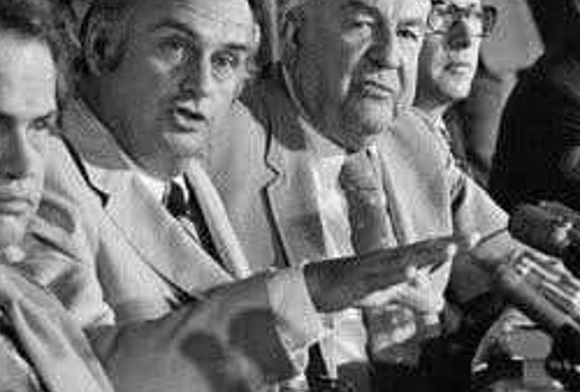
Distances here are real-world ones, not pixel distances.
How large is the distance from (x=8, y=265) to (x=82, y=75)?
48cm

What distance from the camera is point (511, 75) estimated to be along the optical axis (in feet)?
26.0

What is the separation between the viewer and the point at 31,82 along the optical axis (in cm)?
211

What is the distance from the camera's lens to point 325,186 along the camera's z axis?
3.40 metres

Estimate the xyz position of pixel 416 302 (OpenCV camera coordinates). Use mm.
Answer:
(142, 120, 2577)

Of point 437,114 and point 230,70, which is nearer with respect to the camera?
point 230,70

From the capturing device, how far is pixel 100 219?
265 centimetres

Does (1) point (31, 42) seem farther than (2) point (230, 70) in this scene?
No

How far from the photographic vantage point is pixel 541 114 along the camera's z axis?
13.3ft

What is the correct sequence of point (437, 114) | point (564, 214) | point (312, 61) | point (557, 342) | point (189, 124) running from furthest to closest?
point (437, 114)
point (312, 61)
point (189, 124)
point (564, 214)
point (557, 342)

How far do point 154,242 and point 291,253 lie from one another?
557mm

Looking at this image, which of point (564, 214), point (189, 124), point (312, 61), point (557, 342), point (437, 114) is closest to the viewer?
point (557, 342)

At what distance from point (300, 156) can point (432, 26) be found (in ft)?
3.35

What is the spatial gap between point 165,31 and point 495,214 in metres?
1.15

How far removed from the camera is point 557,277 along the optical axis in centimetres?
187

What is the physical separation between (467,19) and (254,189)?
1240 mm

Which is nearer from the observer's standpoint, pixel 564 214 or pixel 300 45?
pixel 564 214

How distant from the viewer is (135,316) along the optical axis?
262 centimetres

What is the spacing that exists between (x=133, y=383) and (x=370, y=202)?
3.51ft

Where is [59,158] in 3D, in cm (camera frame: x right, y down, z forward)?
(-27, -4, 267)

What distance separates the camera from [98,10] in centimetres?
287

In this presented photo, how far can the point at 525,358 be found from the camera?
260cm

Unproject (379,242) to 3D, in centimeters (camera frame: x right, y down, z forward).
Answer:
(13, 7, 341)
